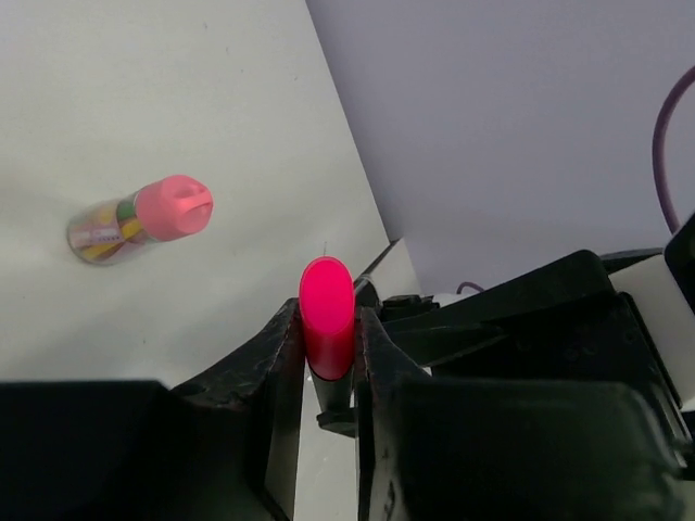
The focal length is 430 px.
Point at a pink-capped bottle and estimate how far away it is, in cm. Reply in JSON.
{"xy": [167, 211], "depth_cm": 28.0}
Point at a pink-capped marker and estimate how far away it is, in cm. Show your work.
Position in the image: (327, 293)
Edge pixels: (326, 256), (326, 380)
Size in pixels = 380 - 256 = 124 px
Real size ≈ 3.8 cm
Distance from the camera = focal length × real size / size in pixels = 430 × 3.8 / 124 = 13.2 cm
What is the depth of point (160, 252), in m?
0.404
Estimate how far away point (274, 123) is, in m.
0.596
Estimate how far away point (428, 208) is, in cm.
84.1
